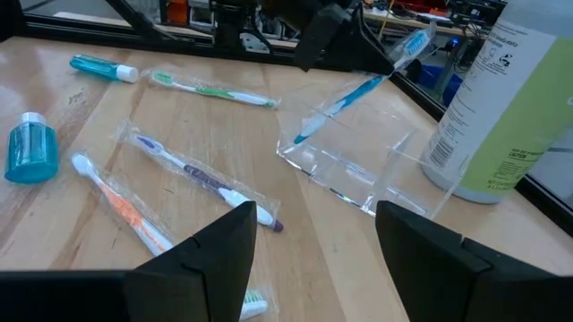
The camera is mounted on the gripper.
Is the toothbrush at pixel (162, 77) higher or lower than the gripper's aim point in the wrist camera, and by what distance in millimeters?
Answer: Up by 22 mm.
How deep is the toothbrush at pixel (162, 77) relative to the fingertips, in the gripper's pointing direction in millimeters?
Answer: Roughly 381 mm.
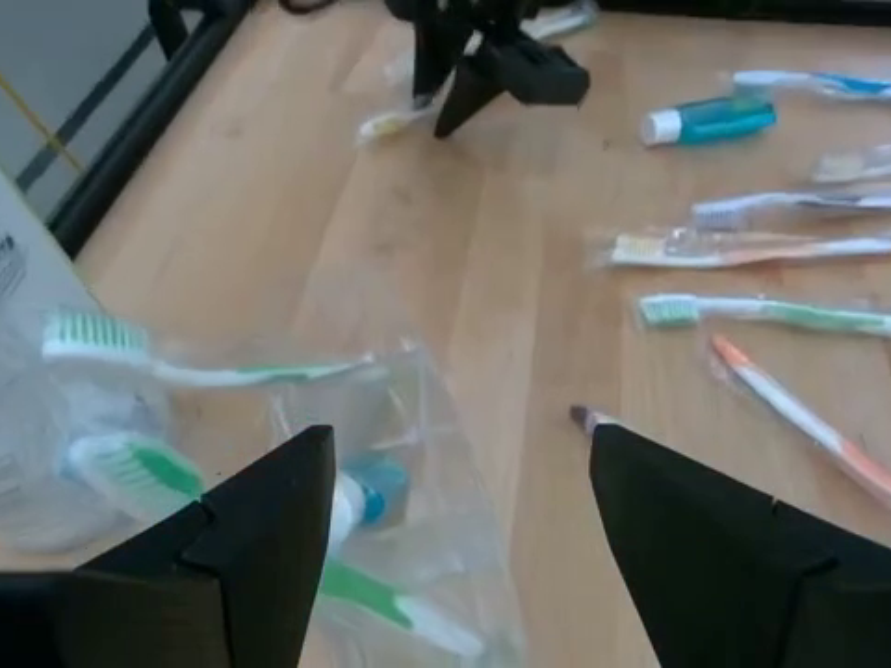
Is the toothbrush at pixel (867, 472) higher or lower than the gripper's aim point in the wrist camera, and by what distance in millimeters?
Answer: Down by 99 mm.
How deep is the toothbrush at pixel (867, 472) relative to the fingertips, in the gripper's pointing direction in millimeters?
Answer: Roughly 147 mm.
